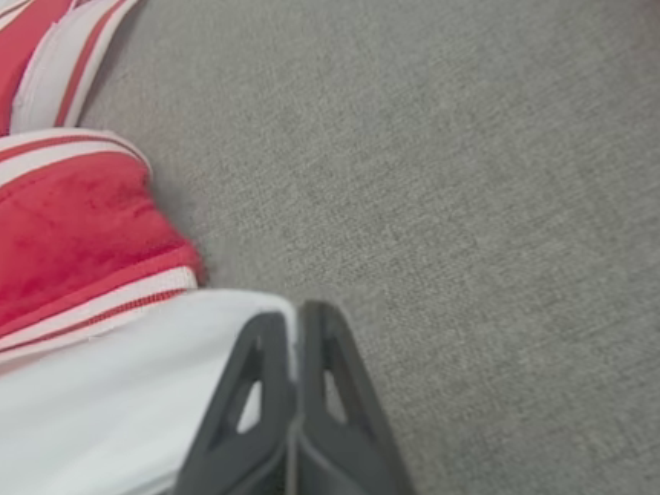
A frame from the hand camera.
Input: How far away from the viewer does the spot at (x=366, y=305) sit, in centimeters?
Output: The camera is separated from the spot at (x=366, y=305) by 16.8 cm.
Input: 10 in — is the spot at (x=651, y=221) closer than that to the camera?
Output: yes
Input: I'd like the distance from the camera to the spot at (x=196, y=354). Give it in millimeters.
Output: The z-distance from the camera to the spot at (x=196, y=354) is 137 mm.
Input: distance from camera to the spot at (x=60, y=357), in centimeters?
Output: The spot at (x=60, y=357) is at a depth of 15.7 cm.
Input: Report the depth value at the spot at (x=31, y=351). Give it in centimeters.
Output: The camera is separated from the spot at (x=31, y=351) by 16.4 cm.
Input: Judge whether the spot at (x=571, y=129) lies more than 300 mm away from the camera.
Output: no
